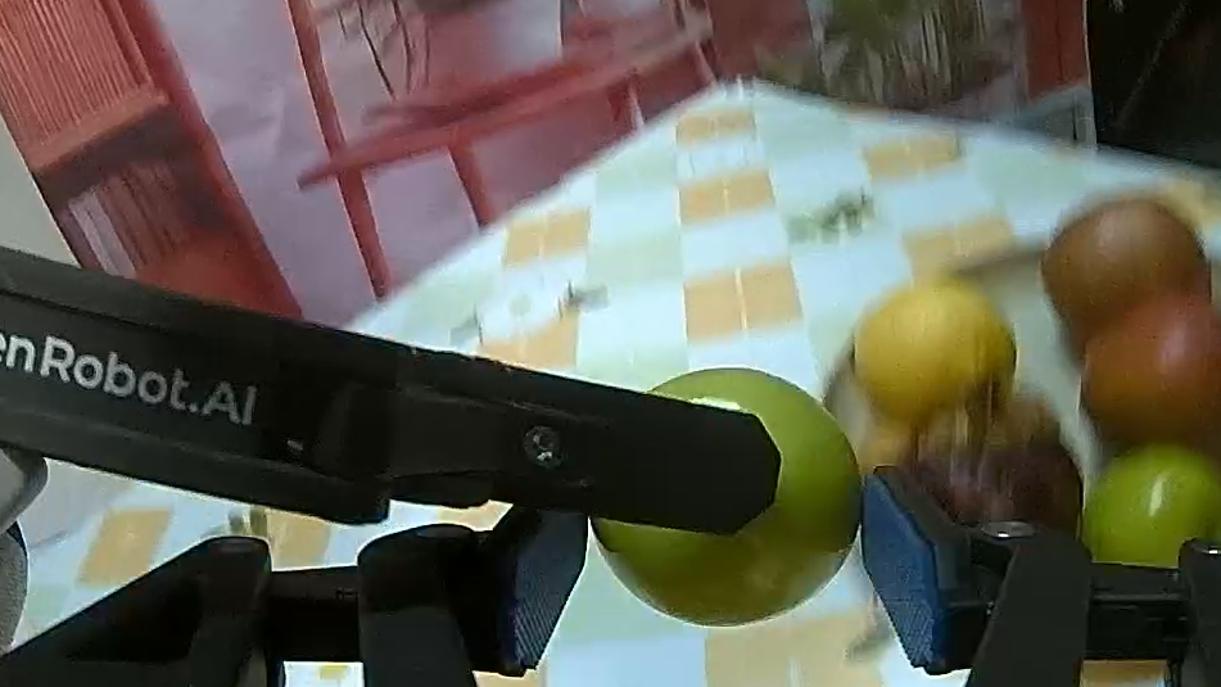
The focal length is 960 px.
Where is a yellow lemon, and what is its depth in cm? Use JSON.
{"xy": [934, 340], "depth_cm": 31.3}
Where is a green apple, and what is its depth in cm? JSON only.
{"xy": [756, 573], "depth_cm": 13.0}
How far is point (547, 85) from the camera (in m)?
0.968
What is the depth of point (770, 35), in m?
1.033
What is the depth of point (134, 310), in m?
0.066
